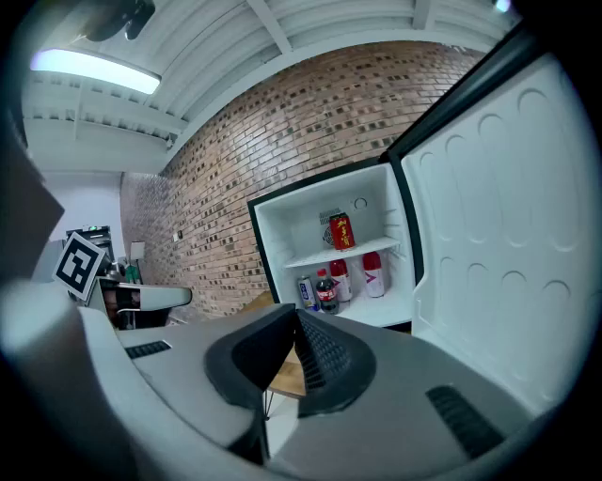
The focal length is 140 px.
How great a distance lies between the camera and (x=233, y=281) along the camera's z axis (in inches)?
47.26

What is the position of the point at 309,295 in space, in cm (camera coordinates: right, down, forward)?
(3.7, 20.7, 48.1)

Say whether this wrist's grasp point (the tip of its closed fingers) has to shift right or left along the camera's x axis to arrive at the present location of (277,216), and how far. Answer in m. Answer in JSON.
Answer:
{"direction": "left", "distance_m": 0.071}

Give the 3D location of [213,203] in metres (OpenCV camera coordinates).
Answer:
(-0.779, -0.308, 1.165)

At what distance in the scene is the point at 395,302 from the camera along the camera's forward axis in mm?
393

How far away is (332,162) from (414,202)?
0.696 meters

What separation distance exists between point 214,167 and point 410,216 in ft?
4.772

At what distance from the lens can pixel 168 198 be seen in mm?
1473

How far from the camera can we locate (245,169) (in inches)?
39.68

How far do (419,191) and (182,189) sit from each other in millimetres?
1983

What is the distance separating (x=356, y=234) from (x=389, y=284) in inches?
9.00

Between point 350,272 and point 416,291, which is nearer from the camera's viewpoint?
point 416,291

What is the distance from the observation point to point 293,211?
0.583 m

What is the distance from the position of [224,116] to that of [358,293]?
1.750 m

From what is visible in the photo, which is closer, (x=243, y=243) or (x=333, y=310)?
(x=333, y=310)

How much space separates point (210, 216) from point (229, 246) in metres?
0.366

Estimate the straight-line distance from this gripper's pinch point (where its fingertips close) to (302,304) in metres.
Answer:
0.447

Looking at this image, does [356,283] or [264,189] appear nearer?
[356,283]

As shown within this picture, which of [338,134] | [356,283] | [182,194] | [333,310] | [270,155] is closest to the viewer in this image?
[333,310]

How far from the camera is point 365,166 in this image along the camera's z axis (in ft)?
1.000

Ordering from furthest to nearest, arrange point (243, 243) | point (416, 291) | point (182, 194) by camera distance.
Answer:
point (182, 194), point (243, 243), point (416, 291)

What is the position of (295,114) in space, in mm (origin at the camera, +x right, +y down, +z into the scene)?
(-25, -870, 818)

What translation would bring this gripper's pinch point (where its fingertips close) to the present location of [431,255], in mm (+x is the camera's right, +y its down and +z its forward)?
(258, -19, 105)

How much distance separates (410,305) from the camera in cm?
31.5

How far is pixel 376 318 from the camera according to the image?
368 millimetres

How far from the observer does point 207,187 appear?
1.176 m

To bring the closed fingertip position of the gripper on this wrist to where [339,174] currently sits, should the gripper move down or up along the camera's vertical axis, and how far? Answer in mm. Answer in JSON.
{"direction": "up", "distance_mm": 207}
